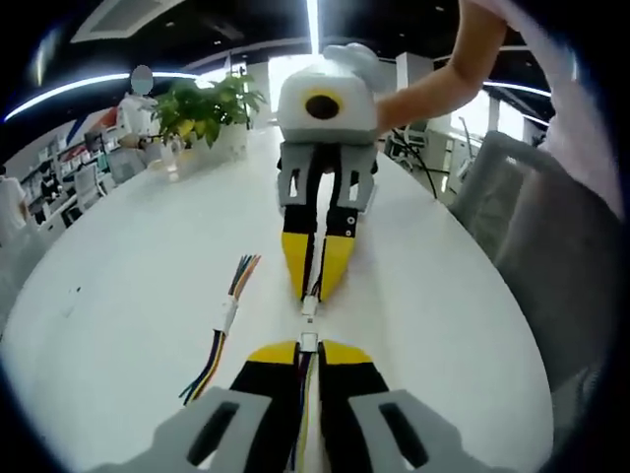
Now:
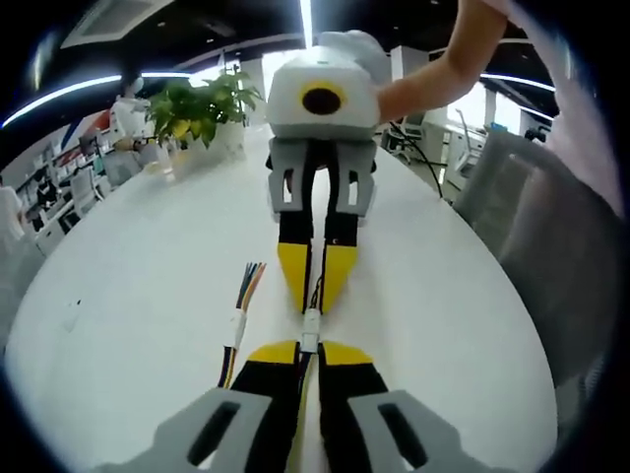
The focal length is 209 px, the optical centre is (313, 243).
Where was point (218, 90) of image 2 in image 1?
[223, 91]
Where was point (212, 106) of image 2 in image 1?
[216, 108]
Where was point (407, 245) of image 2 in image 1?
[398, 243]
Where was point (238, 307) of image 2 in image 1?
[230, 294]
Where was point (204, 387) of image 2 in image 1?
[192, 369]
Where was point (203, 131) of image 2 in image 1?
[207, 131]
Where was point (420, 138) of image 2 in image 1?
[423, 145]
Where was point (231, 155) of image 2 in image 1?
[234, 155]
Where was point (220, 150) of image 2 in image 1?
[224, 150]
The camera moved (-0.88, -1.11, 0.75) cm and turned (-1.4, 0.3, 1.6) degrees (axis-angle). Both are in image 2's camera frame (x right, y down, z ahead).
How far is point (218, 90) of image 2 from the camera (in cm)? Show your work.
Match in image 1: (223, 91)
Lens distortion: too large to triangulate
Depth by eye: about 42.1 cm
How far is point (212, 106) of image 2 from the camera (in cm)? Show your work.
Match in image 1: (216, 108)
Lens distortion: too large to triangulate
Depth by eye: about 44.9 cm
